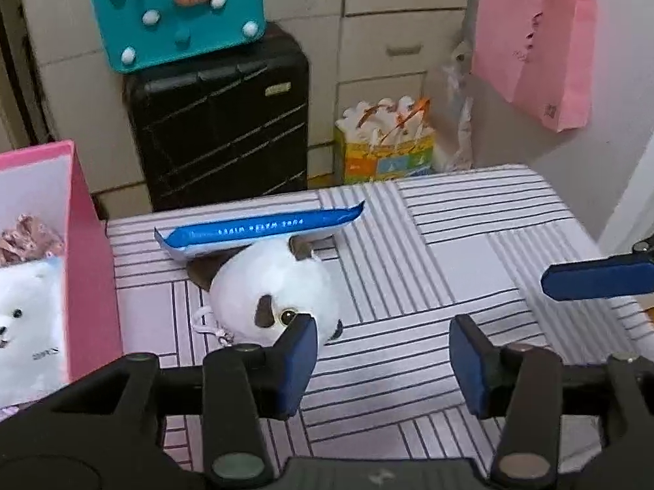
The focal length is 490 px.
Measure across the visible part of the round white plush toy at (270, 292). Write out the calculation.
Physical span ≈ 8.2 cm
Endpoints: (207, 292), (340, 292)
Apparent span = 340 − 207 = 133 px
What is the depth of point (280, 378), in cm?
10.5
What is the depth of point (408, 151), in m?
1.299
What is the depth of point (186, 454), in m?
0.246
